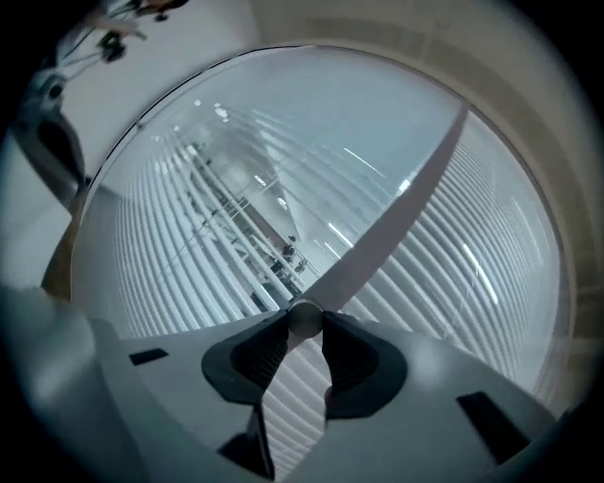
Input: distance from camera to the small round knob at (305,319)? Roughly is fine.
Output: 10 cm
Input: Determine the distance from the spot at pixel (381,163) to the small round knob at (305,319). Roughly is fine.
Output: 22 cm
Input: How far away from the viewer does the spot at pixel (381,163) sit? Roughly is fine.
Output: 18 cm
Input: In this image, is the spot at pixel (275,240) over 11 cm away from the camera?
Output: Yes
